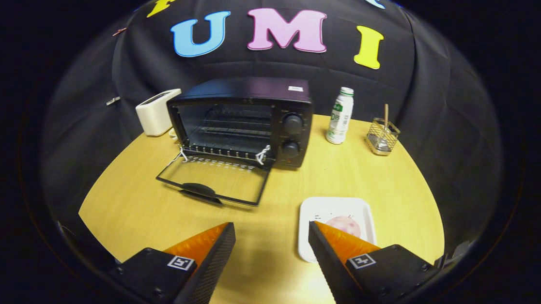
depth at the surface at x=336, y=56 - 56.1 cm
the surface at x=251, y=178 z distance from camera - 36.5 cm
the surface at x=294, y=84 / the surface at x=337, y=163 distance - 26.0 cm
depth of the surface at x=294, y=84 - 34.7 cm
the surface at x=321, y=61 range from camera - 58.8 cm
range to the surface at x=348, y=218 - 26.7 cm
